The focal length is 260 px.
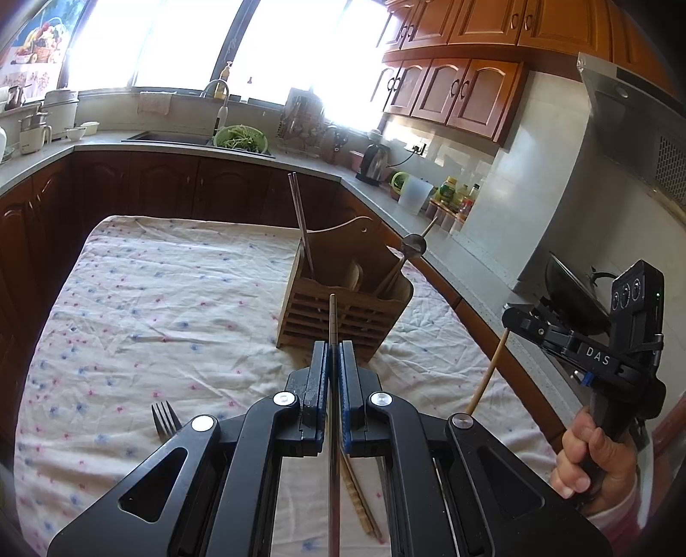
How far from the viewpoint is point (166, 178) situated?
98.7 cm

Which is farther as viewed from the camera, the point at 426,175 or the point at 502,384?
the point at 426,175

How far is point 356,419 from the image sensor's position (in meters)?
0.07

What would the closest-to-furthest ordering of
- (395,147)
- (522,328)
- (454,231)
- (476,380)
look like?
(522,328)
(476,380)
(454,231)
(395,147)

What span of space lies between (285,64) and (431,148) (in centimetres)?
116.9

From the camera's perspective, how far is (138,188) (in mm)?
951

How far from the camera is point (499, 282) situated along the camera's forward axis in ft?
2.59

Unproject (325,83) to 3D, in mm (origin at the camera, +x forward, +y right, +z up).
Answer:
(1545, -31, 1447)

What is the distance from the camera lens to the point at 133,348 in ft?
0.82

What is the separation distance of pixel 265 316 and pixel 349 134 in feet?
5.29

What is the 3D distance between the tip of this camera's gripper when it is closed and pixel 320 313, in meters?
0.19

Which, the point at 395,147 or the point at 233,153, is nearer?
the point at 233,153

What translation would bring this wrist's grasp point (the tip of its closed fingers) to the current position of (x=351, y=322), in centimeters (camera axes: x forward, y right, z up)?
(20.2, 2.8, -1.7)

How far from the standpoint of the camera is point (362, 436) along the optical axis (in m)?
0.07

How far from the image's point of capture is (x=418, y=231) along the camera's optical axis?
2.934ft

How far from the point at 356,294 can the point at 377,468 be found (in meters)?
0.21

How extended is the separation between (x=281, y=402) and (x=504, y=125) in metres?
1.15

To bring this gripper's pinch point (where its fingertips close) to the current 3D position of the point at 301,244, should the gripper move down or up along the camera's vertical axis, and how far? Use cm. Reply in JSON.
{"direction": "up", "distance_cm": 8.0}

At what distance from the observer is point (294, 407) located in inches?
3.00

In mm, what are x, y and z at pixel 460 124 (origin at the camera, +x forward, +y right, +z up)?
(912, 576, 694)

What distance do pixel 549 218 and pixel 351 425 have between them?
3.146ft

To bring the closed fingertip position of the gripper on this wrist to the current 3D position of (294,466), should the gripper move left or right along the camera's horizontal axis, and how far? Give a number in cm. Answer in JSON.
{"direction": "left", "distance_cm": 3.6}

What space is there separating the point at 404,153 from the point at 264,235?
1.53 meters

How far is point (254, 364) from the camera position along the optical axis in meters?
0.31

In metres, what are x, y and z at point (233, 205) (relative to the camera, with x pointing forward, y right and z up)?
(1.200, -0.474, 0.370)

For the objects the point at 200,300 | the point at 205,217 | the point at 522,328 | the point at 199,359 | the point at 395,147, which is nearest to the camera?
the point at 522,328

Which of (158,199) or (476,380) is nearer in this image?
(476,380)
